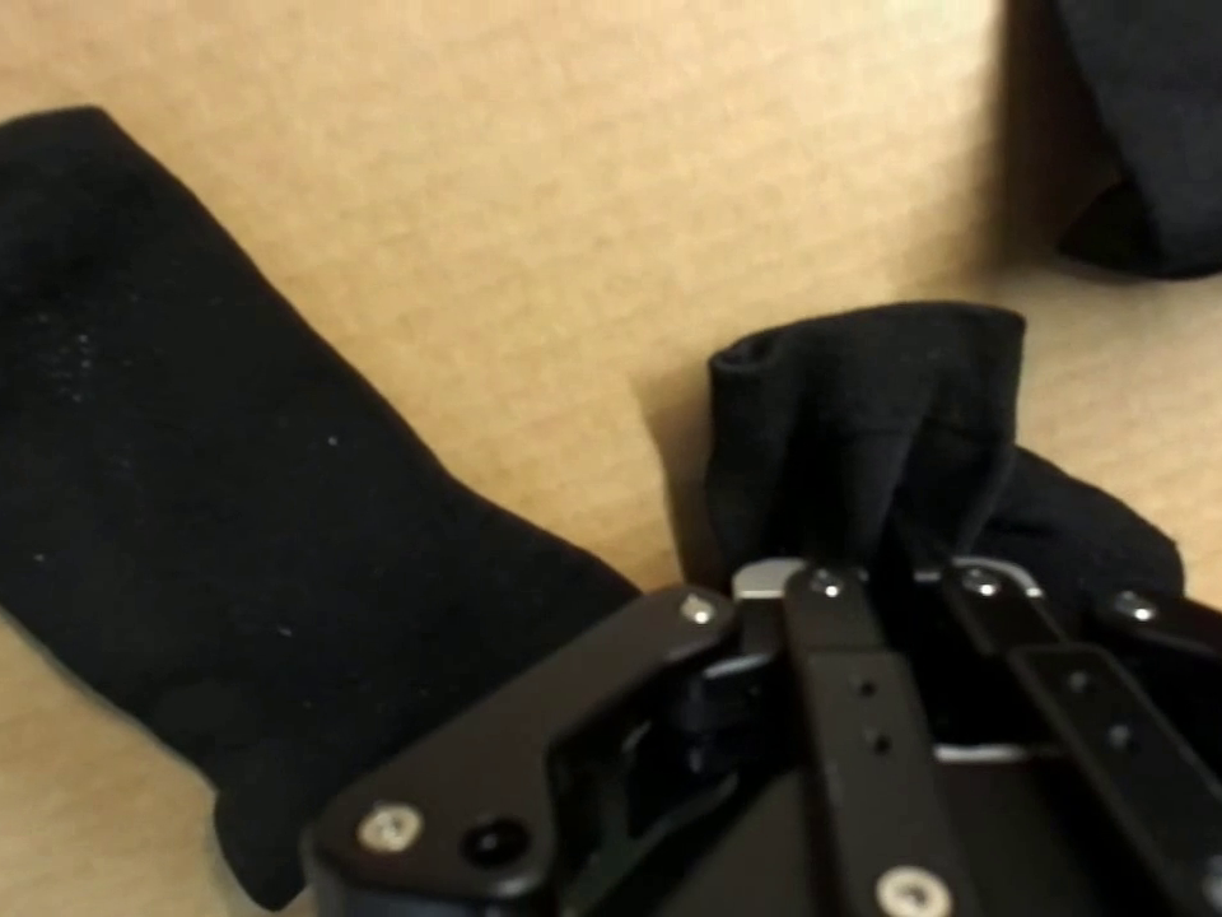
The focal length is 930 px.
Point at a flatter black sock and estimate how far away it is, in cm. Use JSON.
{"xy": [213, 497], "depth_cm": 16.1}
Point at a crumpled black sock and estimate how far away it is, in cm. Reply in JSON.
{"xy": [868, 406], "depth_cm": 14.5}
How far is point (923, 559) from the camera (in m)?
0.140
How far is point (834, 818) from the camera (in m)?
0.076
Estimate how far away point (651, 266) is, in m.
0.170
